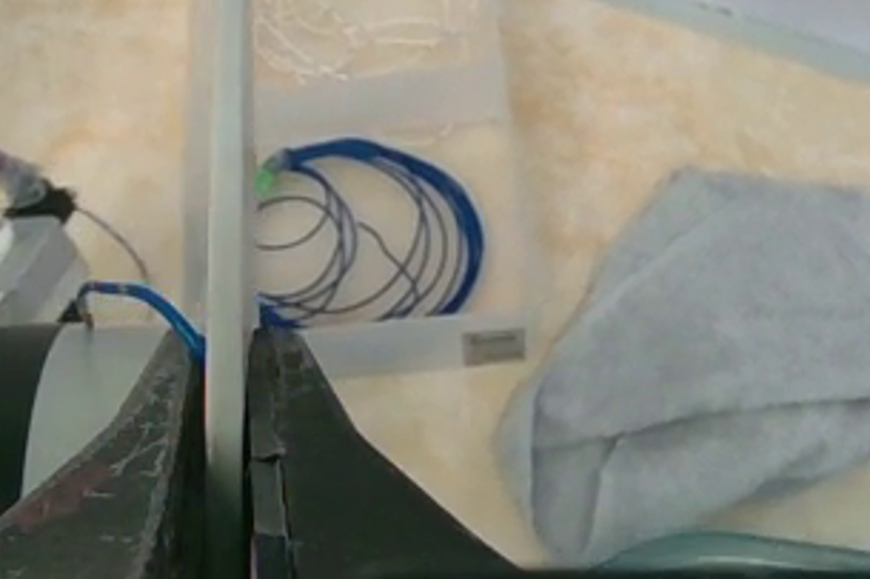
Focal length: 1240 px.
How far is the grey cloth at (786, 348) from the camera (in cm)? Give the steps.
Real span ≈ 15.0 cm
Edge pixels: (722, 174), (832, 471)
Span in pixels = √((832 − 722)² + (471 − 174)²) = 317 px
Depth = focal length × real span ÷ span in pixels = 1240 × 15.0 ÷ 317 = 58.7 cm
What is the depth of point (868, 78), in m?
0.668
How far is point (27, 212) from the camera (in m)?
0.408
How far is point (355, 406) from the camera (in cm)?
61.9
